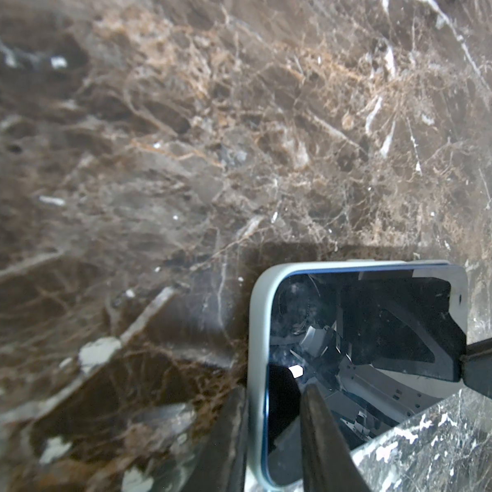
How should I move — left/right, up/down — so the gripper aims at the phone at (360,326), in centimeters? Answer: right: 3.8, up: 0.6
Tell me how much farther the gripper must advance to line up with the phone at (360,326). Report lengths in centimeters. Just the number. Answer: 2.9
